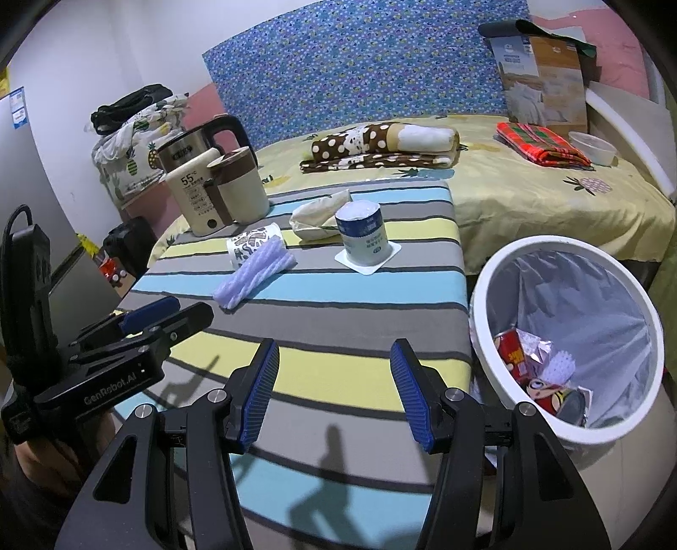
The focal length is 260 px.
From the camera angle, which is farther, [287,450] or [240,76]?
[240,76]

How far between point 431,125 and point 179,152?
1077mm

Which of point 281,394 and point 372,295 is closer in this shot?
point 281,394

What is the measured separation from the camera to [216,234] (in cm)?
48.4

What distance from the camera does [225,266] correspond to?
0.377 meters

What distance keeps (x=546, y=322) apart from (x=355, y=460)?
1.028 feet

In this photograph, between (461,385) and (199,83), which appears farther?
(199,83)

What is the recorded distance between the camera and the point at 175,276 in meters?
0.406

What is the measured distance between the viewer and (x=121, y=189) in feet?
3.073

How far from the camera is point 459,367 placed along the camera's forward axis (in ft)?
0.568

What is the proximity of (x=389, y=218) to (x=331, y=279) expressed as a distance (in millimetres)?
134

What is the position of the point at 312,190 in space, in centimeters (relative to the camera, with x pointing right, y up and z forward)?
(-3.9, 18.8, 51.7)

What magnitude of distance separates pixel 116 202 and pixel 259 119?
97.5cm

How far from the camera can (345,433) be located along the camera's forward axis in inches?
6.32

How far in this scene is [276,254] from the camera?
316 mm

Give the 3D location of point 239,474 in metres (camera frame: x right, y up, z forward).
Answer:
(-0.069, -0.146, 0.148)

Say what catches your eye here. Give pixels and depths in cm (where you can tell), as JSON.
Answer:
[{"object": "bed", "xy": [529, 194], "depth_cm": 43.6}, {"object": "white trash bin", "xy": [567, 339]}]

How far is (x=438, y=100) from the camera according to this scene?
104.8 centimetres
